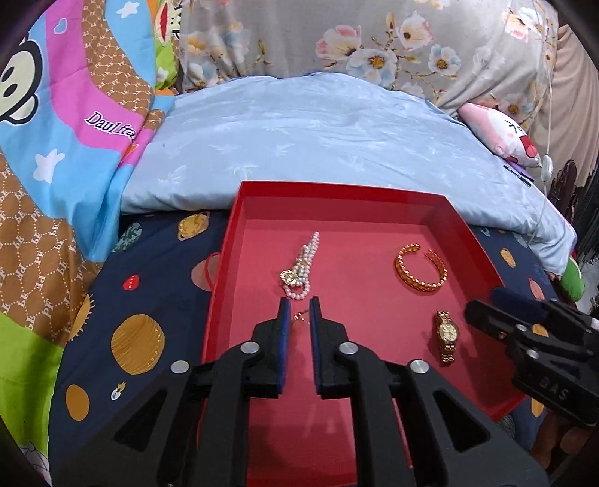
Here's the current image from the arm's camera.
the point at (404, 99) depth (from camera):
75 centimetres
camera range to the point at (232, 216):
18 centimetres
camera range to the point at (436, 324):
17 centimetres
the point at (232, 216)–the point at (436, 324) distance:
20 centimetres
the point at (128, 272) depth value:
19 centimetres
